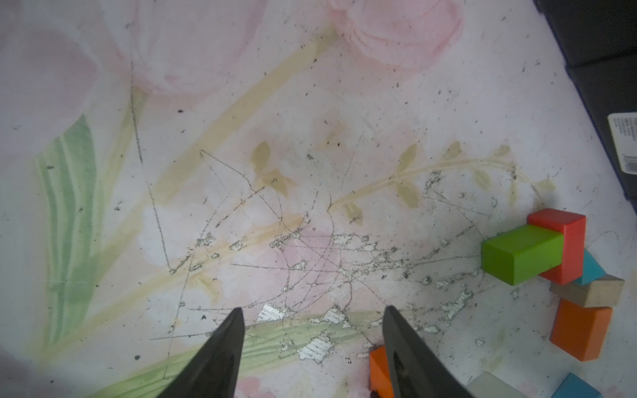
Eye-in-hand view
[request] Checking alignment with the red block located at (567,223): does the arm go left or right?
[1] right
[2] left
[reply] 1
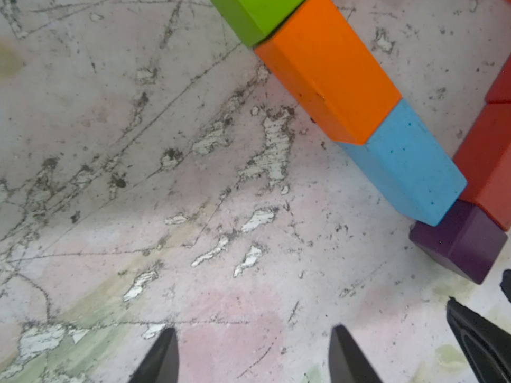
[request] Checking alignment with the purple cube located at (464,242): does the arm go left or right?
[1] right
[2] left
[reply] 1
